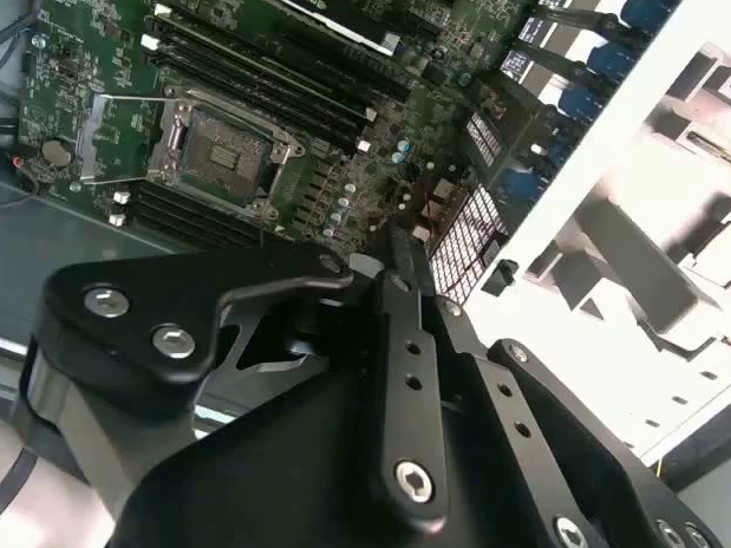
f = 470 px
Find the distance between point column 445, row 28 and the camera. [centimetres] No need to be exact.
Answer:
29 centimetres
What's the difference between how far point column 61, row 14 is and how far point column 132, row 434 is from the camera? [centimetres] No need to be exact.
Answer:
23 centimetres
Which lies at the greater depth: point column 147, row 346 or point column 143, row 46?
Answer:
point column 143, row 46
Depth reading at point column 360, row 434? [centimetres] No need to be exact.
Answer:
7 centimetres
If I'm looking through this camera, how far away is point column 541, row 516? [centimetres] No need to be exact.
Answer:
6 centimetres
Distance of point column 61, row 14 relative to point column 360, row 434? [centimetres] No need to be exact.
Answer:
35 centimetres
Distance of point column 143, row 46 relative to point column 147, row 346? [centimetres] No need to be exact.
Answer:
30 centimetres
